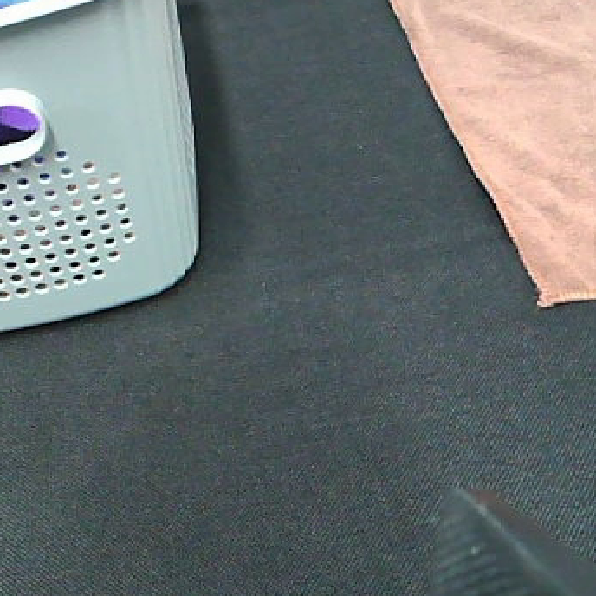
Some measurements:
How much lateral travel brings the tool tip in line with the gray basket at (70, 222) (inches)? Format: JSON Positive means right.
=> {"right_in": -2.1}
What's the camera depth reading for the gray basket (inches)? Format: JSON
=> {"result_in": 16.3}
